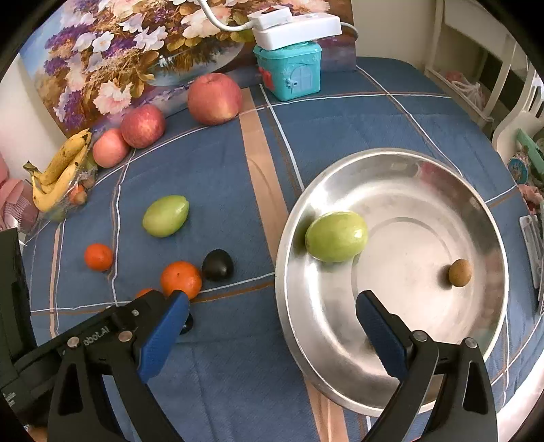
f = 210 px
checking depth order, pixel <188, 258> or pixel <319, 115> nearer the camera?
Pixel <188, 258>.
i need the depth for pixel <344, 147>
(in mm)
About 202 mm.
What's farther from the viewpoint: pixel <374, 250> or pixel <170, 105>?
Pixel <170, 105>.
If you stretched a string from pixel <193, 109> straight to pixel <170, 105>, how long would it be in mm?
About 110 mm.
